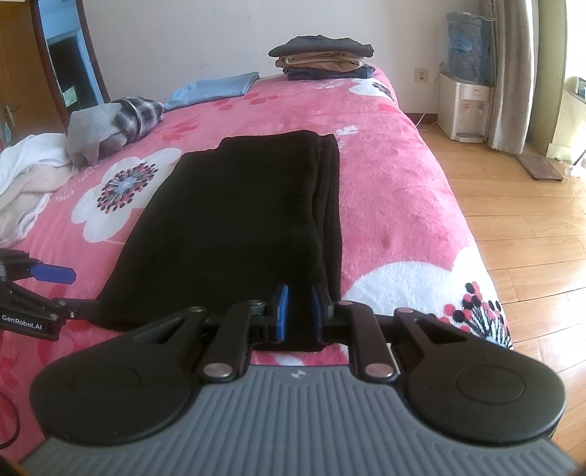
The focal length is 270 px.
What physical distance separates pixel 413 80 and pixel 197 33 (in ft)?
4.433

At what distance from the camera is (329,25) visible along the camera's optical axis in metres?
1.223

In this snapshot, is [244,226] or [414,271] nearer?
[414,271]

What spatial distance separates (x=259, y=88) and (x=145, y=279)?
0.647 m

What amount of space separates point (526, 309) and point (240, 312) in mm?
912

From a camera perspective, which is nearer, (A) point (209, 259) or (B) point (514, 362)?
(B) point (514, 362)

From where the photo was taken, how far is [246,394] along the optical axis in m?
0.050

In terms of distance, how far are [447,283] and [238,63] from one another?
1.709 m

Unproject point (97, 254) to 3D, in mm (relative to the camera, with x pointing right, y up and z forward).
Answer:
(-259, -32, 287)

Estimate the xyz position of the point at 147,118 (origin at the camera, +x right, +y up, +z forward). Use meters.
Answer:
(-0.366, 0.270, 0.559)

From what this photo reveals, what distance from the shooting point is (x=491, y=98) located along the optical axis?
3.546 feet

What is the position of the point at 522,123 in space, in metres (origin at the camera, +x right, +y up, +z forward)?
(1.176, 0.553, 0.987)

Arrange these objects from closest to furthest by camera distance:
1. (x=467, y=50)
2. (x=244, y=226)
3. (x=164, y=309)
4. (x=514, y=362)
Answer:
(x=514, y=362) < (x=164, y=309) < (x=244, y=226) < (x=467, y=50)

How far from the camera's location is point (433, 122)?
1.496 metres

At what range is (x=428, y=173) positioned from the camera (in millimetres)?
295

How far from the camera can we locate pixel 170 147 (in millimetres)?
482

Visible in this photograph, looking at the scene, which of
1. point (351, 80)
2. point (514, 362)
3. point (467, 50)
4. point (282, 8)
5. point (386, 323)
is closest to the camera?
point (514, 362)

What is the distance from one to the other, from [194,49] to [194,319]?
1856mm

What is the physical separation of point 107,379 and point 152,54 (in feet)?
6.707

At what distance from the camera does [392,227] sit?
238 mm

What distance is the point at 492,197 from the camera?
3.180 feet

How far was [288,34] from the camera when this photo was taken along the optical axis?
129.2cm

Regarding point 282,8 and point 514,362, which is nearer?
point 514,362
